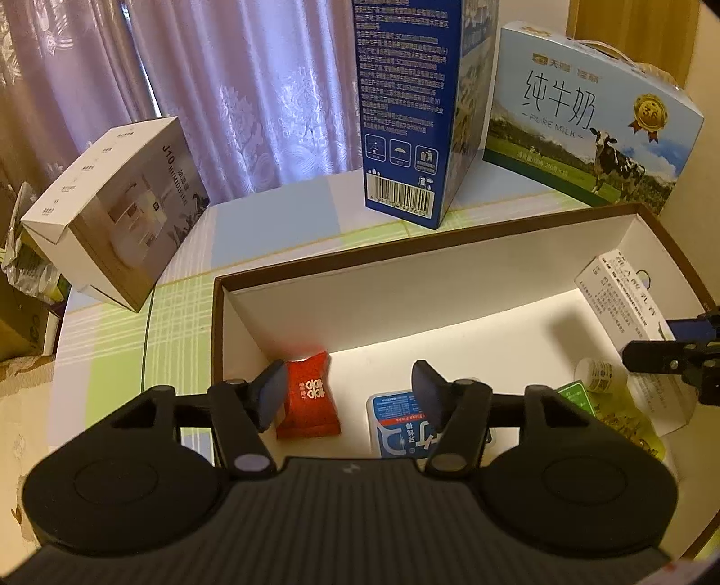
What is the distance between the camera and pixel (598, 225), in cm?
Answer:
It's roughly 21.1 cm from the lens.
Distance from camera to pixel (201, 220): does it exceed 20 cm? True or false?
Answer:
true
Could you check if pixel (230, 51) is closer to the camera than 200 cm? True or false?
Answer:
true
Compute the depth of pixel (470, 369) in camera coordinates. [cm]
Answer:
Approximately 25.7 cm.
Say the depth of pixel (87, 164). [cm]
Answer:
Pixel (87, 164) sits about 26.5 cm away.
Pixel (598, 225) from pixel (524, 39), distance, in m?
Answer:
My estimate is 0.245 m.
